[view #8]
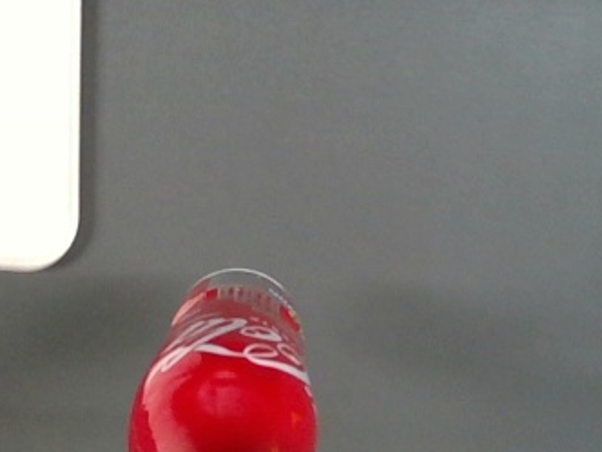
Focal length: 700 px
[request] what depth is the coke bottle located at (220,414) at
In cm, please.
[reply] 15.8 centimeters
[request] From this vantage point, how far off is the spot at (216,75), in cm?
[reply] 43.5 centimeters
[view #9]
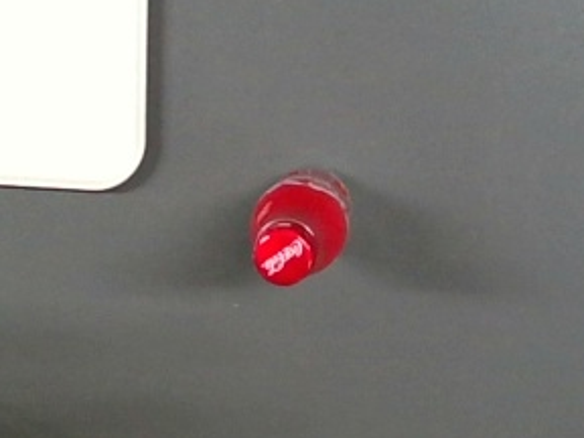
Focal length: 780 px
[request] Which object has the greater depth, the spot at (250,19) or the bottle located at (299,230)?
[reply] The spot at (250,19)
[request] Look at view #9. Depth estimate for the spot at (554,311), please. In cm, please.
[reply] 52.6 centimeters
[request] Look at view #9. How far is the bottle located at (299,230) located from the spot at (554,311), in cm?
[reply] 25.4 centimeters
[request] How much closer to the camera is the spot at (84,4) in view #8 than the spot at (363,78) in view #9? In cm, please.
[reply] 9.2 centimeters
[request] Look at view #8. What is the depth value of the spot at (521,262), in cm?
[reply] 47.0 centimeters
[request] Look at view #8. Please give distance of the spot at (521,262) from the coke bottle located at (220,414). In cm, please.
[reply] 35.2 centimeters
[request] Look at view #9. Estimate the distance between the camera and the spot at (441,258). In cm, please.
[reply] 52.7 centimeters
